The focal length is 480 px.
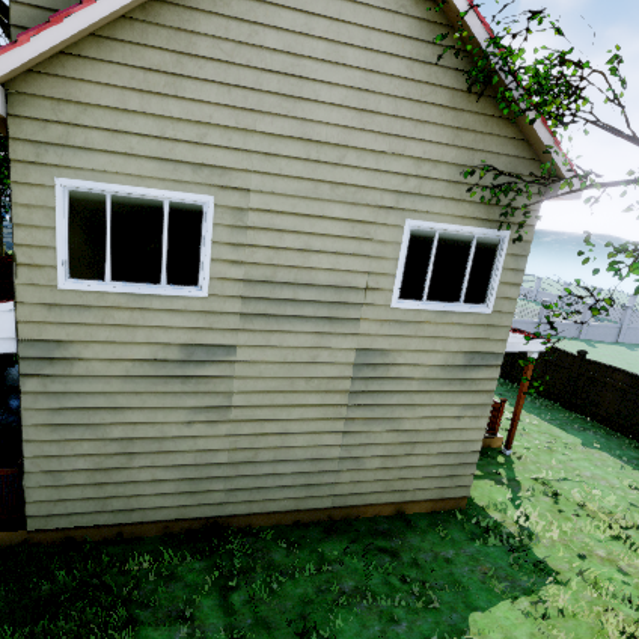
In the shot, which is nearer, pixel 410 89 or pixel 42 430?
pixel 42 430

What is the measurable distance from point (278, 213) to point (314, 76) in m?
1.84

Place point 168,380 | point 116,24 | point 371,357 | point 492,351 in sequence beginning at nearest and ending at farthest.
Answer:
1. point 116,24
2. point 168,380
3. point 371,357
4. point 492,351

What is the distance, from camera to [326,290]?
299 inches

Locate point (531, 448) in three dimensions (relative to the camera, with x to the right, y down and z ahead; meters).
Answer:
(5.67, 3.54, 13.39)

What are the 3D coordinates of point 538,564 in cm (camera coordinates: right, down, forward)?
(375, 425, 836)

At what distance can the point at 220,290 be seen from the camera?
22.9ft

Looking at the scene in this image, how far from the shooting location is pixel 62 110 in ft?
19.1

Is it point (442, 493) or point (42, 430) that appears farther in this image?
point (442, 493)

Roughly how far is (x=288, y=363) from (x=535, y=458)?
842cm

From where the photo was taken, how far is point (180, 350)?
6.96m

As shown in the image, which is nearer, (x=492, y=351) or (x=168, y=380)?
(x=168, y=380)

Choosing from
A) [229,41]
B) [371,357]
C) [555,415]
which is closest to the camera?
[229,41]

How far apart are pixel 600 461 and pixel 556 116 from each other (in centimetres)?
933

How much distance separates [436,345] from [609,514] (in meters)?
5.78

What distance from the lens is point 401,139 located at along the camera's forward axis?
7508mm

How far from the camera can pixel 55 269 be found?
20.1 ft

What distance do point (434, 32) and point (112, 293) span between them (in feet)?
19.0

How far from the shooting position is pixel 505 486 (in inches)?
434

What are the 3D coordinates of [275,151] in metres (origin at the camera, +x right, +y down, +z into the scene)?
(-0.65, -2.29, 6.86)

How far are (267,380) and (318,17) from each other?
16.6 ft

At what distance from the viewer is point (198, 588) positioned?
6.52m

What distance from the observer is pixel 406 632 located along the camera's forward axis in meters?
6.39
